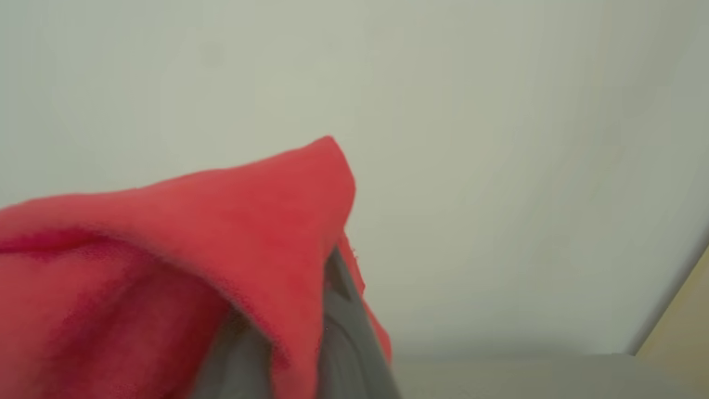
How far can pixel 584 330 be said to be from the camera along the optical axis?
2.633ft

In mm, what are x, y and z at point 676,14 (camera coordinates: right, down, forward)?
(398, -229, 585)

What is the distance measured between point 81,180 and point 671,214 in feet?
2.756

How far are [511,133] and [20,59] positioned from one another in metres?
0.540

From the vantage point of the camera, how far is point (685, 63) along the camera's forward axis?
0.629 meters

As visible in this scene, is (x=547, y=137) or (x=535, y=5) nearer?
(x=535, y=5)

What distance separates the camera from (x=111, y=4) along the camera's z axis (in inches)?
15.17

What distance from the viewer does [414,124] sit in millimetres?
542

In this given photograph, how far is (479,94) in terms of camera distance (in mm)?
550

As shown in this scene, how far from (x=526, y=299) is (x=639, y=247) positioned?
0.207m

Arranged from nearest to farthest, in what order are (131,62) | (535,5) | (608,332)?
(131,62) → (535,5) → (608,332)

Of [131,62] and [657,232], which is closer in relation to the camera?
[131,62]

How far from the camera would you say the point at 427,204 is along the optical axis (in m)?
0.598

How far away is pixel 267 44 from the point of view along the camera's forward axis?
447 millimetres

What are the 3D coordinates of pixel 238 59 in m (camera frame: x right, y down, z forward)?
(-0.116, -0.139, 0.444)

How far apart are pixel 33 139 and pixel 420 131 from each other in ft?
1.352

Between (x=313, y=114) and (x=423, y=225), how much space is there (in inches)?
8.74

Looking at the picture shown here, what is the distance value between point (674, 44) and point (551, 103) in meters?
0.182

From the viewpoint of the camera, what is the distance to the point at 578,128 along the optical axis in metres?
0.618

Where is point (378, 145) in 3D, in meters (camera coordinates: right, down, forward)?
(0.027, -0.064, 0.537)

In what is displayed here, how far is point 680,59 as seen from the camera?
62.3 centimetres

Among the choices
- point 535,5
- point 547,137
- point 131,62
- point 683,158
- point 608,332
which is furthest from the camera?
point 608,332

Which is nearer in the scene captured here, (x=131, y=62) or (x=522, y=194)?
(x=131, y=62)
